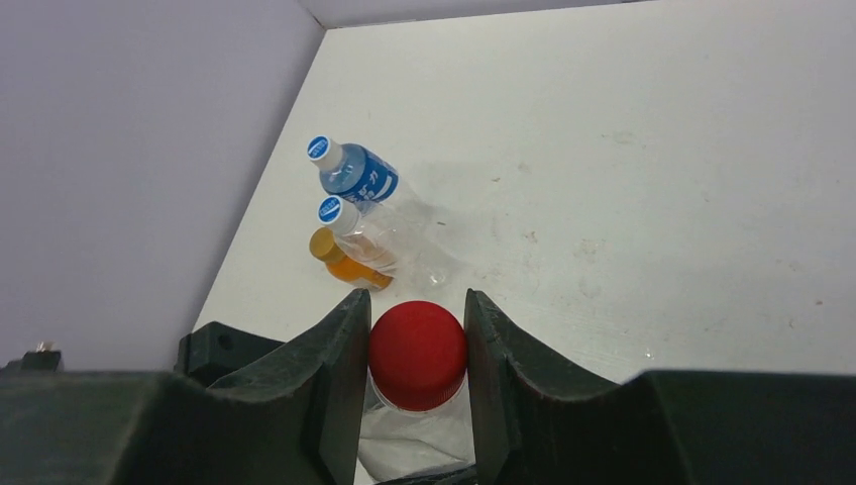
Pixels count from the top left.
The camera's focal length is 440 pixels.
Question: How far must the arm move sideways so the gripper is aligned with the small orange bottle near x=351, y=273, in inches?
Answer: 3.4 in left, roughly.

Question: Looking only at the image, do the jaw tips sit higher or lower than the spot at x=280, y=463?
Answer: In the image, the jaw tips appear higher than the spot at x=280, y=463.

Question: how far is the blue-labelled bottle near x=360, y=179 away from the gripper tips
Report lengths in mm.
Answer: About 336 mm straight-line.

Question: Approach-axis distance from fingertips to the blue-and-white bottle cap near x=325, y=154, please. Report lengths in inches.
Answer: 10.3 in or so.

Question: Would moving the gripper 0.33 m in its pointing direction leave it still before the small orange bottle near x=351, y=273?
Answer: No

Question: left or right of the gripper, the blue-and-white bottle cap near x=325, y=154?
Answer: Left, that's it.

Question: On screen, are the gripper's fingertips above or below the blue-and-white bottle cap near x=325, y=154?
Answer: In the camera image, the gripper's fingertips are below the blue-and-white bottle cap near x=325, y=154.

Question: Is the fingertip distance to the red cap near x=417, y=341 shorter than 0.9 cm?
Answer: No

